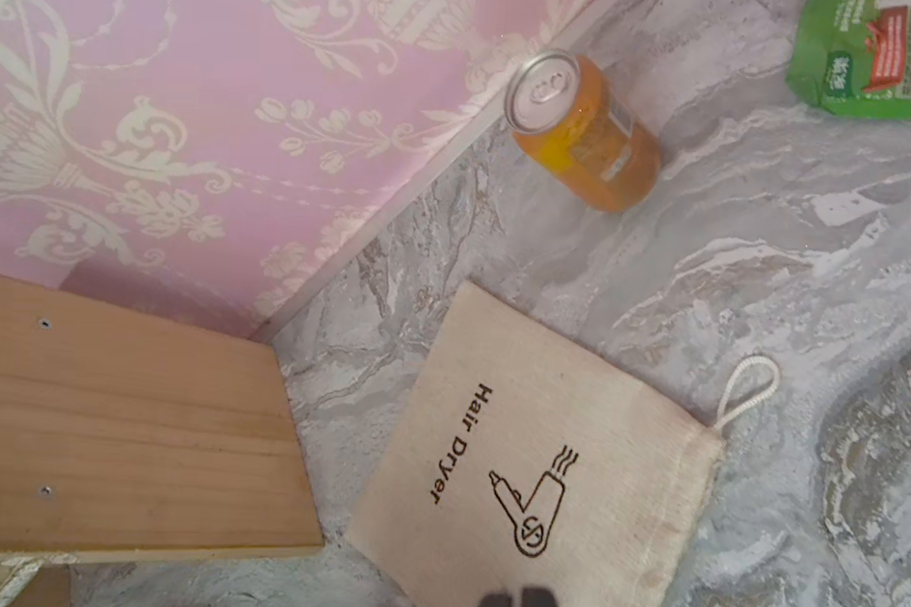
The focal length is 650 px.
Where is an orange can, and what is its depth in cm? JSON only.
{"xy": [574, 123], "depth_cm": 37.7}
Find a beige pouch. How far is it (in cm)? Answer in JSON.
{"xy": [548, 469], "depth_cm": 44.1}
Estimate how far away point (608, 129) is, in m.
0.39
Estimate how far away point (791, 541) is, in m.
0.35
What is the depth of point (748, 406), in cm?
37.6
